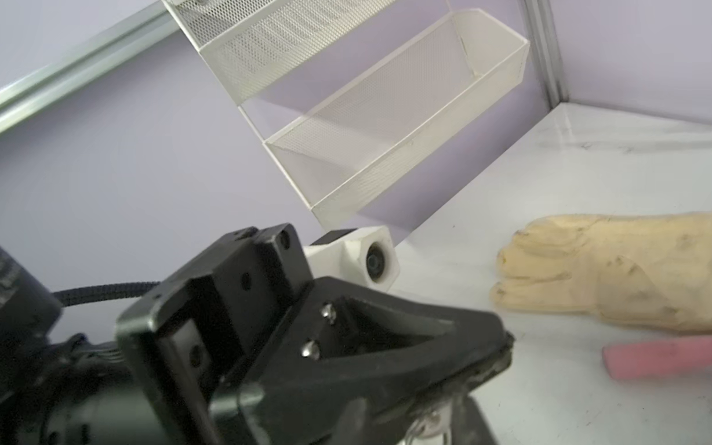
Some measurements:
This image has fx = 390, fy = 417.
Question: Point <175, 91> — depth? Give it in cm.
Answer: 47.2

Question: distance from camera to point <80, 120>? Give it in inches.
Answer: 17.7

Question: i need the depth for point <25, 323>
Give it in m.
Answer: 0.151

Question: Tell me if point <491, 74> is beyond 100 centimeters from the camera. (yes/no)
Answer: No

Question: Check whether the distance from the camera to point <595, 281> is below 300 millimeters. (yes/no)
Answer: No

